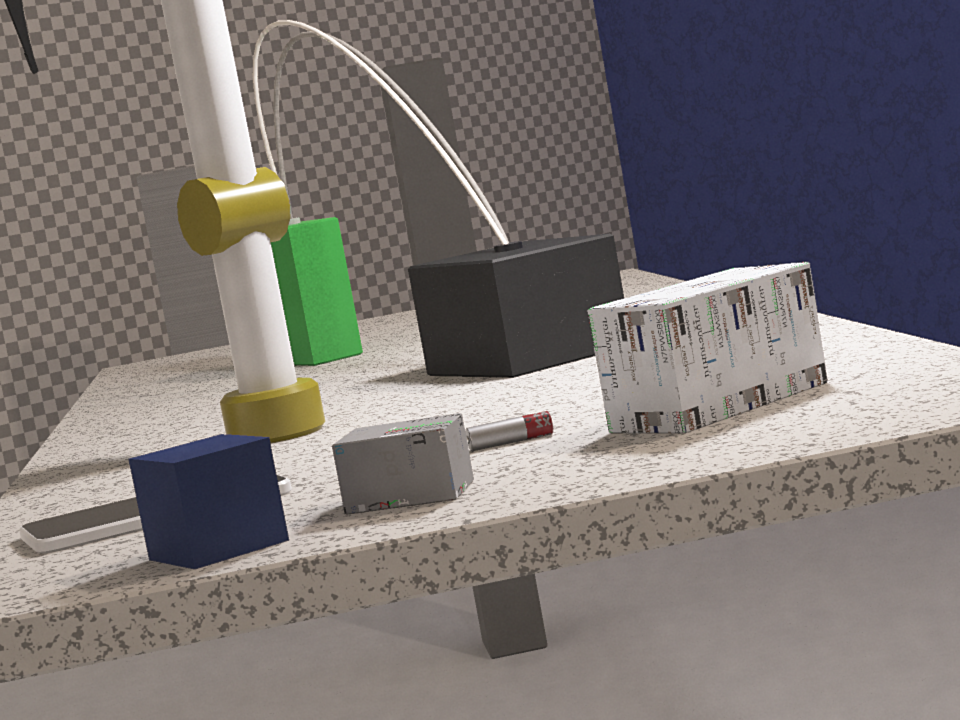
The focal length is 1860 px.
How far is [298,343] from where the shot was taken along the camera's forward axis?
67.75 inches

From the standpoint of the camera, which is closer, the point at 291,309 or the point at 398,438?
the point at 398,438

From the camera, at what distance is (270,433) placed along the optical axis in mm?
1261

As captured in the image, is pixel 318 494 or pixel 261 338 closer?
pixel 318 494

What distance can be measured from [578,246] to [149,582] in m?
0.60

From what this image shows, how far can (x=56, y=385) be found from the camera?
4657 mm

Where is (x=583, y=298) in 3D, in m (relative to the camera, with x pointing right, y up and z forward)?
(0.078, 0.047, 1.410)

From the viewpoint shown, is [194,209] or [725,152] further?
[725,152]

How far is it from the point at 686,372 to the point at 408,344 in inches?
29.41

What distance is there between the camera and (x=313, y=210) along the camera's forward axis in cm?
509.3

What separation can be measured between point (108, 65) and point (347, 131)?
0.72 metres

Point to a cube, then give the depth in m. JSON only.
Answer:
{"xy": [209, 500], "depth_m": 0.898}

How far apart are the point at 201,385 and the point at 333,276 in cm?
15.8

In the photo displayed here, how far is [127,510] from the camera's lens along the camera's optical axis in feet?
3.44

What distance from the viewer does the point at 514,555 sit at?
2.911 ft

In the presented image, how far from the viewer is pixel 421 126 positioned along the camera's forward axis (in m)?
1.51

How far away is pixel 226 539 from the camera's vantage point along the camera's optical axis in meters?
0.90

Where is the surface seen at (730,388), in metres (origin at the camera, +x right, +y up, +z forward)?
(0.141, -0.016, 1.045)
